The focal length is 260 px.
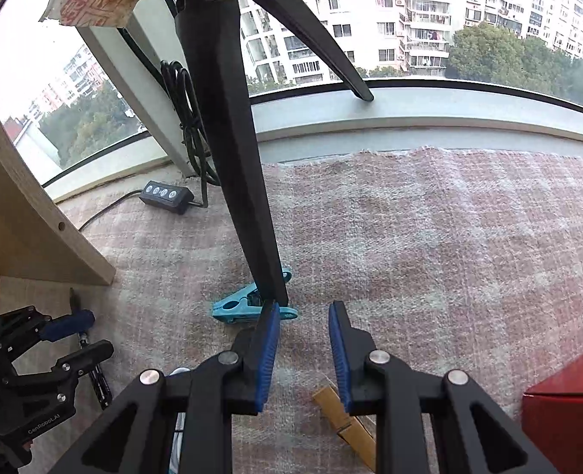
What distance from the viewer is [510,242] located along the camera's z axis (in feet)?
0.450

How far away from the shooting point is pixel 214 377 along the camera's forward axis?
0.069 m

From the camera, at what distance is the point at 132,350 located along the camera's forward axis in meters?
0.168

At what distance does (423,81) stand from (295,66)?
120 mm

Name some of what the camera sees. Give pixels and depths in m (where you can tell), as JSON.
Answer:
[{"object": "wooden clothespin", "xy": [346, 421], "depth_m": 0.110}, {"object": "red box", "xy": [581, 403]}, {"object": "teal clip", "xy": [238, 305], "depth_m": 0.151}]

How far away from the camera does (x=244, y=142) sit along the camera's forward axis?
3.59 inches

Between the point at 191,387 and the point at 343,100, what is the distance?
228 mm

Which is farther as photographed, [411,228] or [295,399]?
[411,228]

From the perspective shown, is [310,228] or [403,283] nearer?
[403,283]

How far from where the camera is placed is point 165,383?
0.067m

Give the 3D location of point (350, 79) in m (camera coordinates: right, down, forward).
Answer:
(0.041, -0.111, 0.159)

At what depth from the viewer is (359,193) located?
0.594ft

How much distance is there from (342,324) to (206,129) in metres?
0.091

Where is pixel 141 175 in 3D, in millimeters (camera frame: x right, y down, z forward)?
(-169, -69, 256)

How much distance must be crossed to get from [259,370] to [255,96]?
232mm

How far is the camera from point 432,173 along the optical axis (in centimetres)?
17.5

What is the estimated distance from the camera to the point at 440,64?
0.176 m

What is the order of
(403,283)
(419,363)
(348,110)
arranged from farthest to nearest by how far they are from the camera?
(348,110) → (403,283) → (419,363)
